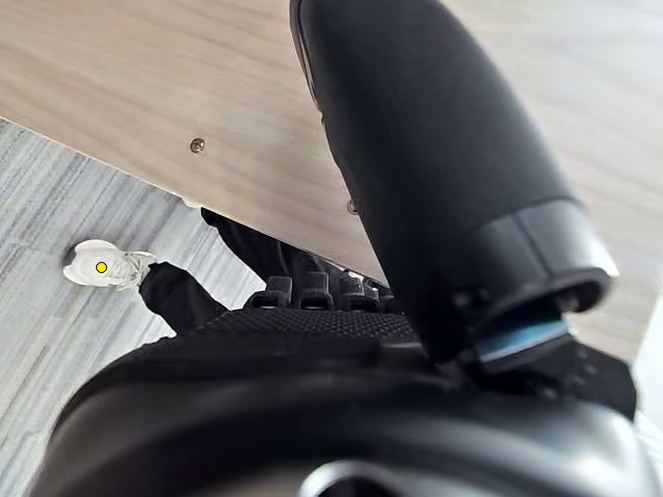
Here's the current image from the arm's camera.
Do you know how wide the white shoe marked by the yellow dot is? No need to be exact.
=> about 12 centimeters
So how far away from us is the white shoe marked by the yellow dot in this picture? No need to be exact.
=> about 87 centimeters
